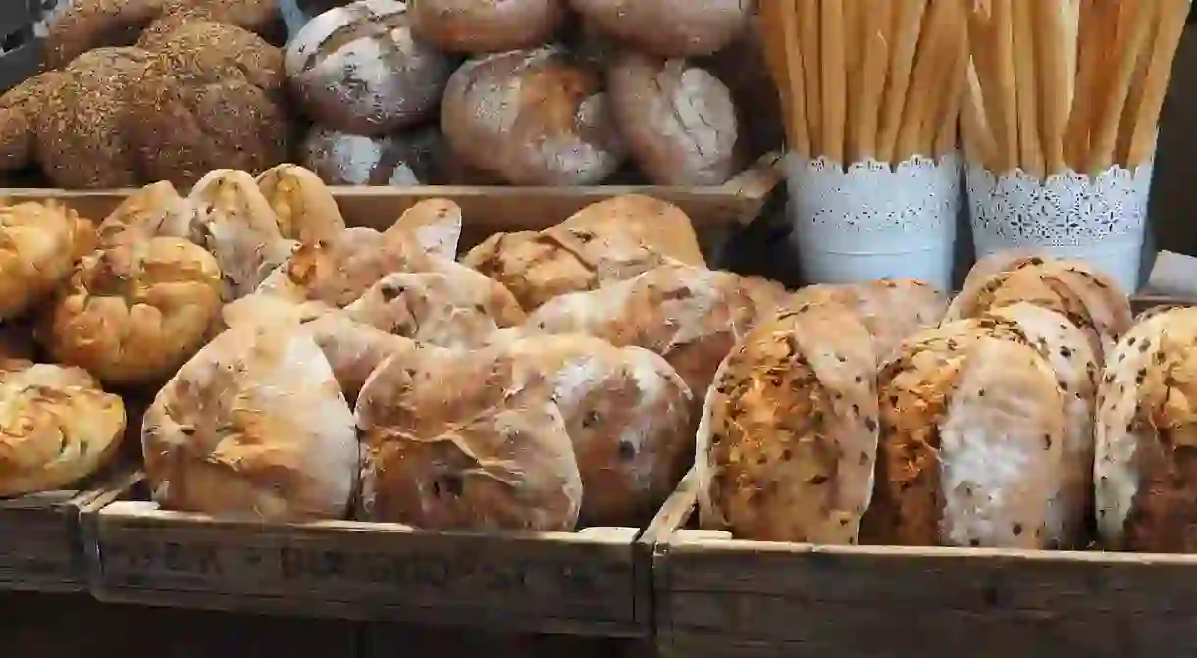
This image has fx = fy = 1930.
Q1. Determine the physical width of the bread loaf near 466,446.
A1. It's about 0.7 feet across.

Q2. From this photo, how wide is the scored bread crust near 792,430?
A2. Approximately 0.5 feet.

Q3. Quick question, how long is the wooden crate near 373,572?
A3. It's about 1.7 feet long.

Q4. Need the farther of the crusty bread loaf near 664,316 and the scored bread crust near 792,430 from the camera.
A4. the crusty bread loaf

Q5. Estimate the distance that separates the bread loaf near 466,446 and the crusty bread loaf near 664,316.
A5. Roughly 1.0 feet in a straight line.

